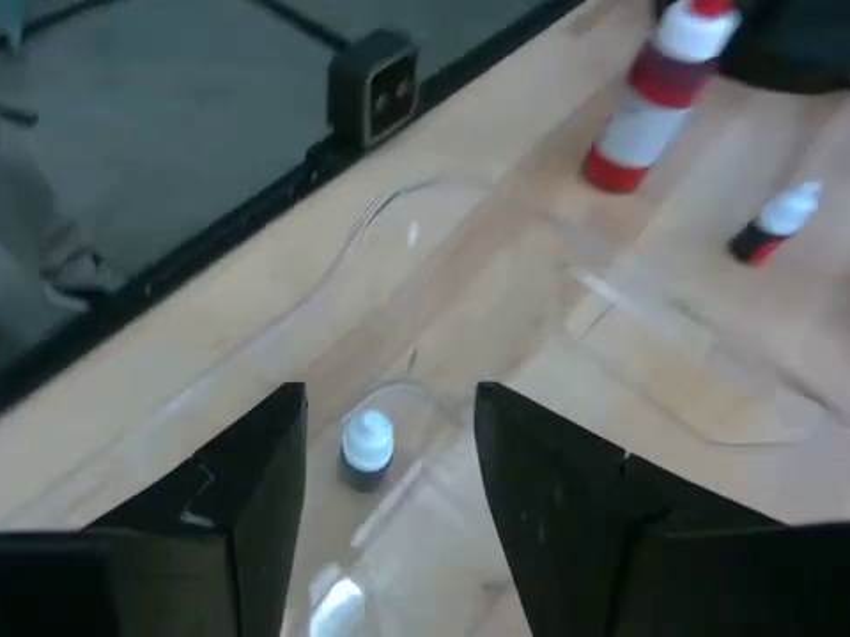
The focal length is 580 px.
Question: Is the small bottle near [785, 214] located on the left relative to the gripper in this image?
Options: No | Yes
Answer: No

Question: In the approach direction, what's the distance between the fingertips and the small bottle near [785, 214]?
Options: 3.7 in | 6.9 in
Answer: 6.9 in

